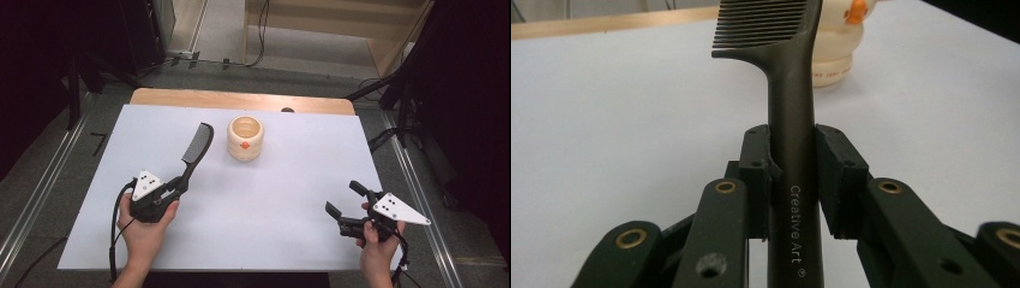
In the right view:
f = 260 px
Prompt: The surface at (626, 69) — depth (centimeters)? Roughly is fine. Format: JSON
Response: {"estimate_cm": 28}

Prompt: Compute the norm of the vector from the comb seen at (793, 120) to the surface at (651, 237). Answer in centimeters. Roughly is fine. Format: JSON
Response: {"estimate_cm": 6}

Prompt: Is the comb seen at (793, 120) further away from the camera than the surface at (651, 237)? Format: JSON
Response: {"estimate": true}

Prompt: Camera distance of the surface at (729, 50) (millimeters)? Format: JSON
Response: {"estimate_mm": 101}

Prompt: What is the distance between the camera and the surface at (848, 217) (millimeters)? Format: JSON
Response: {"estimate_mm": 81}

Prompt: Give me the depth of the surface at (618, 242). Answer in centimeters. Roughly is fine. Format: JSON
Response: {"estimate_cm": 6}

